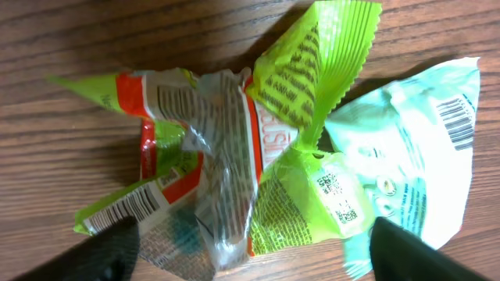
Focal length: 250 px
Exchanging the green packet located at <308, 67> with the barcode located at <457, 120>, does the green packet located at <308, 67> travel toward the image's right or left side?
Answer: Right
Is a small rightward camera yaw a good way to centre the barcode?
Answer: Yes
